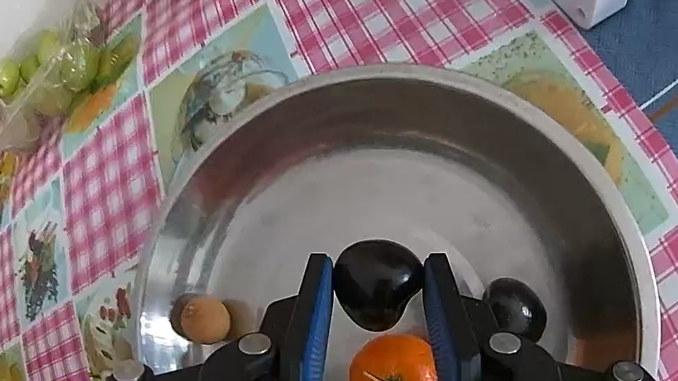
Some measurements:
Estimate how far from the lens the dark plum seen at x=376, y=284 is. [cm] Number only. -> 11.6
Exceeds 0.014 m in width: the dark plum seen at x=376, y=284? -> Yes
